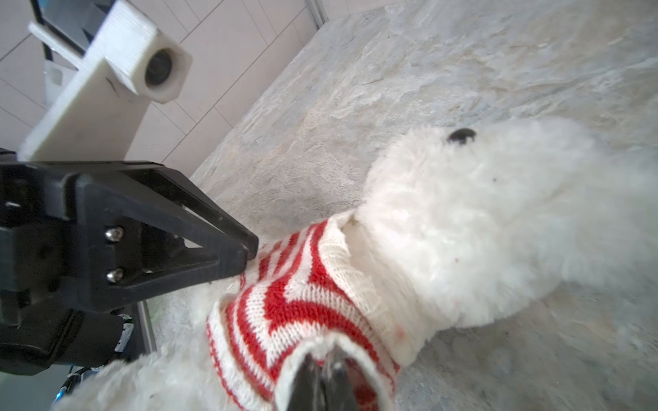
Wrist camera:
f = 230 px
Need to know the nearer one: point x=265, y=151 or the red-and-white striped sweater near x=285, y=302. The red-and-white striped sweater near x=285, y=302
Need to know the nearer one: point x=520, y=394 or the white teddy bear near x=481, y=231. The white teddy bear near x=481, y=231
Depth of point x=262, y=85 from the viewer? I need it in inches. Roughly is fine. 25 inches
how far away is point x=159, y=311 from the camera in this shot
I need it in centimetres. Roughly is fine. 34 centimetres
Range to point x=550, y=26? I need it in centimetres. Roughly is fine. 26 centimetres
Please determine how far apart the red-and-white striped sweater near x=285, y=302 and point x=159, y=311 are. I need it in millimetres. 345 millimetres
